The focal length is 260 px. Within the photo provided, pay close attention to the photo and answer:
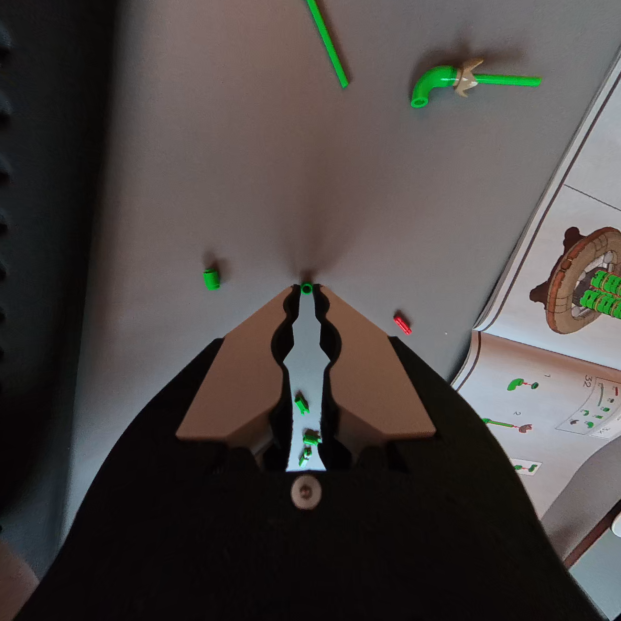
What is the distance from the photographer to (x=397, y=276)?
0.540 feet

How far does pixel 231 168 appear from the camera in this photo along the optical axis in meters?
0.135

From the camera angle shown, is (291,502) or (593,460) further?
(593,460)

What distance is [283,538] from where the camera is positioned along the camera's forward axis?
0.145 feet

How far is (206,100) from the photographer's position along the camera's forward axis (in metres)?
0.124

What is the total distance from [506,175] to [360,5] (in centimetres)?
11.5

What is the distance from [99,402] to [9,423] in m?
0.039

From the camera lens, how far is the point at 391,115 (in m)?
0.135

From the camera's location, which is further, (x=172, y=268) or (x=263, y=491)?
(x=172, y=268)

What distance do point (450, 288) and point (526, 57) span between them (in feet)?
0.402

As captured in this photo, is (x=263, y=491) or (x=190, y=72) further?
(x=190, y=72)

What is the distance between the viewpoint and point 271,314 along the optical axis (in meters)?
0.108

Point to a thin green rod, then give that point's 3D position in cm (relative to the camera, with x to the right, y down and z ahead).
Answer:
(327, 43), at (0.8, -12.3, 12.0)

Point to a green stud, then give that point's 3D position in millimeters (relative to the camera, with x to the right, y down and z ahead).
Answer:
[211,279], at (-55, -17, 144)

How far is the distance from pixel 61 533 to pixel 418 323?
31.0 cm

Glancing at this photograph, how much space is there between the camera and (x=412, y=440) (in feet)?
0.208

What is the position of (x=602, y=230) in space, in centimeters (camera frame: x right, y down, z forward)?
(18.8, -5.2, 16.8)

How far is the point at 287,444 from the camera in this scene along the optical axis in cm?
19.3

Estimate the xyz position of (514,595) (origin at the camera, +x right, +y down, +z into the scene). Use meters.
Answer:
(0.030, 0.042, 0.039)
